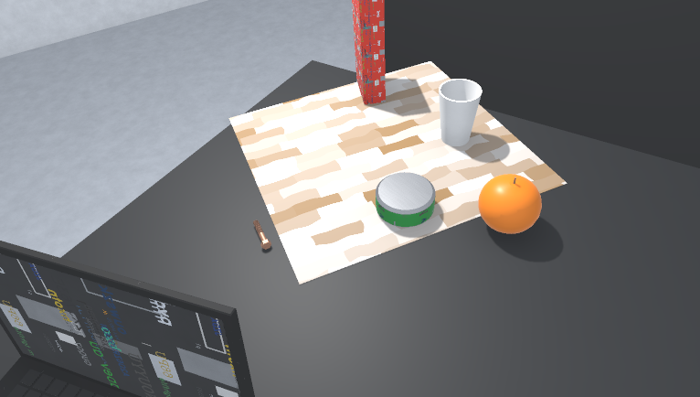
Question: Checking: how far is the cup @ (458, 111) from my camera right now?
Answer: The depth is 764 mm.

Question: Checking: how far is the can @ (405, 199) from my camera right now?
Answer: The depth is 694 mm.

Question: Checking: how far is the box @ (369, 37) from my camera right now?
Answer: The depth is 831 mm.

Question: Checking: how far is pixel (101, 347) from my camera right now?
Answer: The depth is 497 mm.

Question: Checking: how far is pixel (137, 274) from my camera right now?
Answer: The depth is 676 mm.

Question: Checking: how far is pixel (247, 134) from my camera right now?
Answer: The depth is 882 mm.

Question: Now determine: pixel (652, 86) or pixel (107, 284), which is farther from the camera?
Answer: Pixel (652, 86) is deeper.

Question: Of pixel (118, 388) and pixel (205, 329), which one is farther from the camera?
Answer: The more distant is pixel (118, 388).

